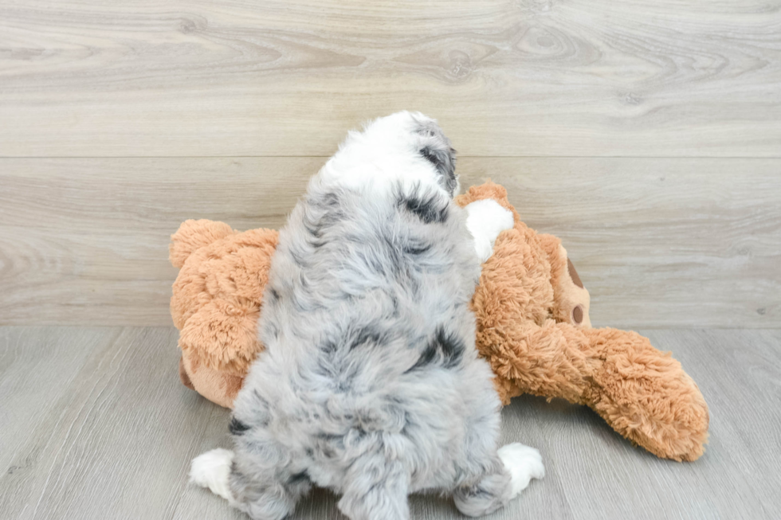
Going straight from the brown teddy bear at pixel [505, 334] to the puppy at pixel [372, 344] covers 0.171 meters.
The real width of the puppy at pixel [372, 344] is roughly 0.182 meters.
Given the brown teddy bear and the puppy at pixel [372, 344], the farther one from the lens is the brown teddy bear.
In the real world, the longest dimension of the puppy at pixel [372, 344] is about 0.323 meters.
